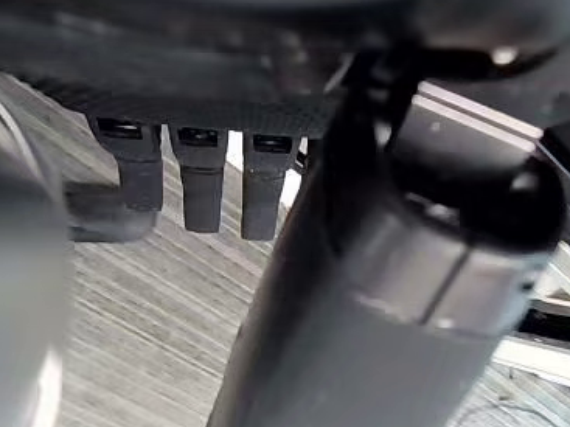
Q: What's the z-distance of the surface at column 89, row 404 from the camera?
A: 60 cm
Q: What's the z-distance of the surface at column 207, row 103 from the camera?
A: 8 cm
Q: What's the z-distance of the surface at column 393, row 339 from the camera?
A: 6 cm
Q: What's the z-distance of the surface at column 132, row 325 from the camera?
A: 62 cm
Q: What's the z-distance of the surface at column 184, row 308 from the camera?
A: 64 cm
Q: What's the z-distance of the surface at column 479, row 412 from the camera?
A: 84 cm
